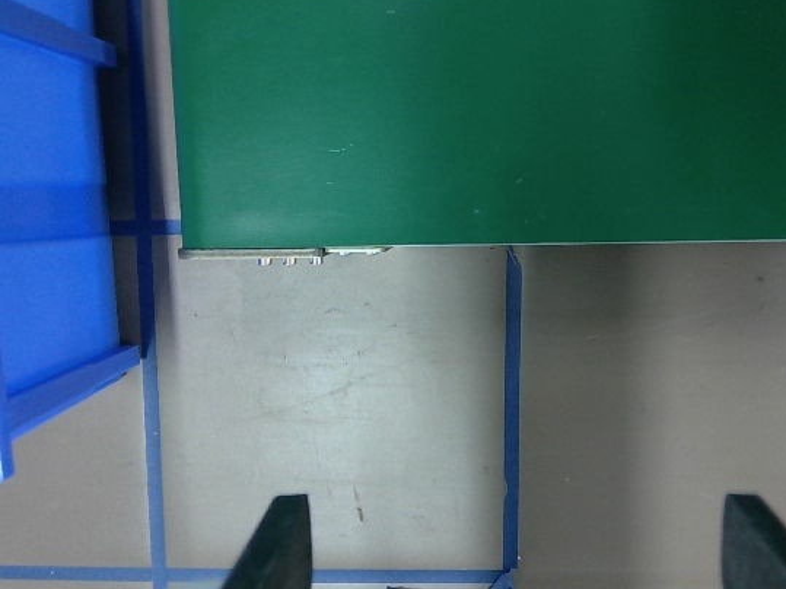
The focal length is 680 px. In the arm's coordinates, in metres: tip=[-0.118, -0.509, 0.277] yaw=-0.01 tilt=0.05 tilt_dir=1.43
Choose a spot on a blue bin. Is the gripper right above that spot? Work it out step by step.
Blue bin: at (63, 353)
Where the gripper would land: (490, 326)
Gap right in the picture ≈ -0.241 m
Gap up in the picture ≈ 0.000 m
Picture right, in the arm's axes = (cos(yaw), sin(yaw)) = (cos(-0.01), sin(-0.01)) = (1.000, -0.010)
Picture up, in the arm's axes = (-sin(yaw), cos(yaw)) = (0.010, 1.000)
Move = gap right * picture right + gap up * picture up = -0.241 * (1.000, -0.010) + 0.000 * (0.010, 1.000) = (-0.241, 0.002) m
New position = tip + move = (-0.118, -0.509) + (-0.241, 0.002) = (-0.359, -0.507) m
Distance to move = sqrt((-0.241)^2 + 0.002^2) = 0.241 m
Lined up (within 0.02 m)? 0.241 >= 0.02, so no
